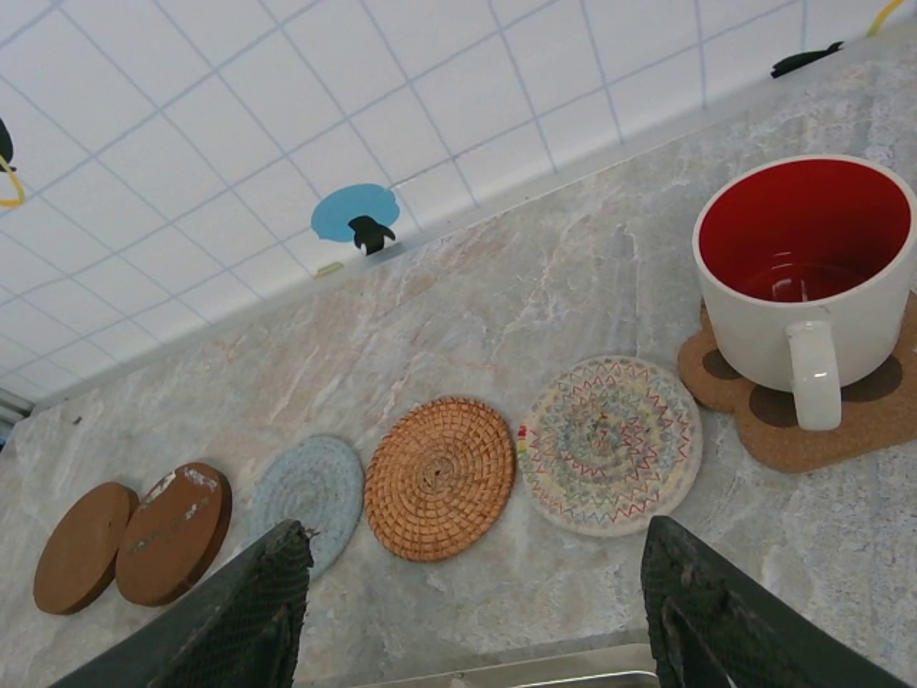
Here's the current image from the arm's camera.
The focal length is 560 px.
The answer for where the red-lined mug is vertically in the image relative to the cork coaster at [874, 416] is up.
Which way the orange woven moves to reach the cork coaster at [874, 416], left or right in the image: right.
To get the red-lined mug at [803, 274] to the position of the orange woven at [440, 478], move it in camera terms 19.7 centimetres left, 12.1 centimetres down and 5.1 centimetres forward.
